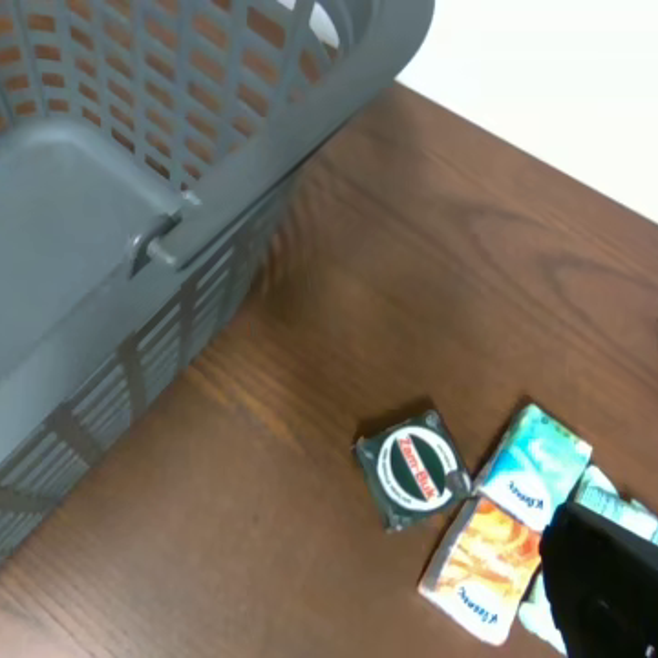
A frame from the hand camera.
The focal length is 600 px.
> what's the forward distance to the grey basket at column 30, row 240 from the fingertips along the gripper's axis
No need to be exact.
0.35 meters
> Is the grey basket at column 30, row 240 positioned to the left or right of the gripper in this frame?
left
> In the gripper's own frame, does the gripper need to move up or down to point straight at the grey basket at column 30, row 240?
down
